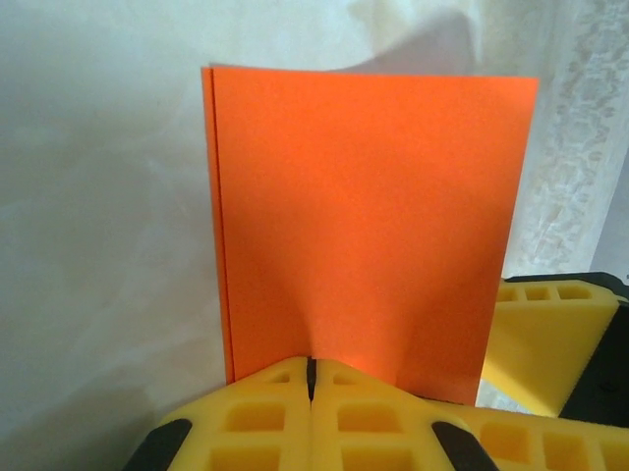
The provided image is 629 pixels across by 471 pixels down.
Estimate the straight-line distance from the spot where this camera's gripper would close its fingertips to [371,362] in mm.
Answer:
18

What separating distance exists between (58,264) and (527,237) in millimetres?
232

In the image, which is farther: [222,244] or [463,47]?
[463,47]

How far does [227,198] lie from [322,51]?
0.03 metres

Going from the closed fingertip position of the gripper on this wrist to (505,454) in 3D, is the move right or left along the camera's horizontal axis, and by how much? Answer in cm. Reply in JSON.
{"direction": "right", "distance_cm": 4.5}

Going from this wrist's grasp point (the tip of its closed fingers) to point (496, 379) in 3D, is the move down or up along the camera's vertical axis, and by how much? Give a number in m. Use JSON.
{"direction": "down", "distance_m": 0.021}

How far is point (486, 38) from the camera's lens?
0.390ft

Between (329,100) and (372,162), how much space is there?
0.055 ft

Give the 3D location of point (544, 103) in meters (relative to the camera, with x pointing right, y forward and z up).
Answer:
(0.110, 0.177, 0.063)

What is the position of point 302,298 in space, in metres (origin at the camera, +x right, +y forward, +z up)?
(-0.001, 0.083, -0.013)

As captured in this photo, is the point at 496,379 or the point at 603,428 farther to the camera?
the point at 496,379

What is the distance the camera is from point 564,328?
0.436ft

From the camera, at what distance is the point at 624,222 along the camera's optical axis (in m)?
0.51

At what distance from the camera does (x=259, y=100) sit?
6.4 centimetres

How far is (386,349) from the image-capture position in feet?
0.34

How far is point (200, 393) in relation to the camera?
7.4cm

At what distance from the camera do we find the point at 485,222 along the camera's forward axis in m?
0.10

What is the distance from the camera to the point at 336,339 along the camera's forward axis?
0.09 m

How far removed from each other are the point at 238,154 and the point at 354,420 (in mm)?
53

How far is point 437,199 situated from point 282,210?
4.1 centimetres

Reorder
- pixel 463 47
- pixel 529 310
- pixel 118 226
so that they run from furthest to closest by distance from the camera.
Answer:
pixel 529 310
pixel 463 47
pixel 118 226

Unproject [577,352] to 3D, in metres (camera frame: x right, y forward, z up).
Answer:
(0.094, 0.134, -0.040)

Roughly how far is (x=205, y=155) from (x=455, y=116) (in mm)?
58

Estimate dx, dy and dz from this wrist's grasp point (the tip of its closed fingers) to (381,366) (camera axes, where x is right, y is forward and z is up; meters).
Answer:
(0.019, 0.011, 0.000)

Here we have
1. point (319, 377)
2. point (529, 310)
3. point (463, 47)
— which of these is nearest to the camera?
point (319, 377)

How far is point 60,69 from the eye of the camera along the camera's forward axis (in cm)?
4.5

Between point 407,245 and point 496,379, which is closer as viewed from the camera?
point 407,245
